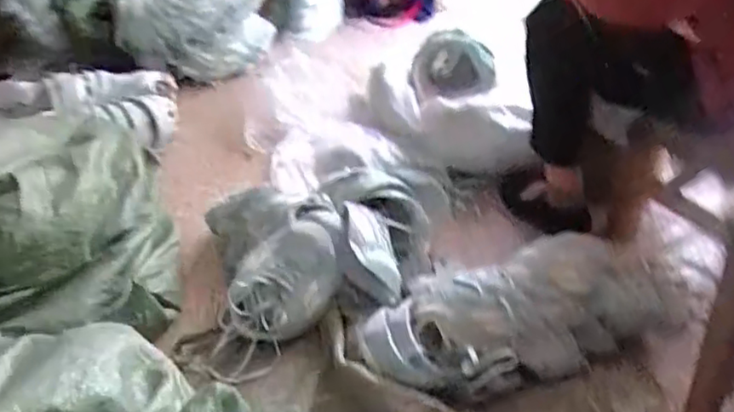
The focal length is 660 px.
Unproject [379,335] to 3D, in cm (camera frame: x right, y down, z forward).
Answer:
(1.9, 20.3, 102.9)

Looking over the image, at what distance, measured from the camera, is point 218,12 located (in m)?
2.100

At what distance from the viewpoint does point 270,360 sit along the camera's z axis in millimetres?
1135

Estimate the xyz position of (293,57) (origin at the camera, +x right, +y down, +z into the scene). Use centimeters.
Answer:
(-21.3, -42.9, 190.5)

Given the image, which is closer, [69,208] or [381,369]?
[381,369]

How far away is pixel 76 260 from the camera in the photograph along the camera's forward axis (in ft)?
3.907

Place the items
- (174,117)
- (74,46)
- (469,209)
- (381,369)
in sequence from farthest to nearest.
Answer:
(74,46) → (174,117) → (469,209) → (381,369)

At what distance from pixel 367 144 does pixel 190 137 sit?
608mm

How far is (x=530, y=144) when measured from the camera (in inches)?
52.87

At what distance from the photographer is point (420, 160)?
4.865ft

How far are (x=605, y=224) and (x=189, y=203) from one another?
3.048 ft

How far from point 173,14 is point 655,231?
165.1cm

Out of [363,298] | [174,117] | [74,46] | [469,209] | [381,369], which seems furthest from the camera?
[74,46]

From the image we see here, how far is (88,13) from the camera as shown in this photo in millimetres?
2279

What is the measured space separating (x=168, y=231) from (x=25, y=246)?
0.350 m

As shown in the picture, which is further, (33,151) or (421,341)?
(33,151)

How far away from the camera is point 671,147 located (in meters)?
1.098

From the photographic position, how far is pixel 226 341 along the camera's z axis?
119.7 centimetres

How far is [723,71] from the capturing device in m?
0.945

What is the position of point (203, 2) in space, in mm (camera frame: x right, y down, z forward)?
(-524, -653, 2119)

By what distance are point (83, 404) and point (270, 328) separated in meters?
0.406

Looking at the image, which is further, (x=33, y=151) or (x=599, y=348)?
(x=33, y=151)

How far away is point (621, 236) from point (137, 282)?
90.5cm
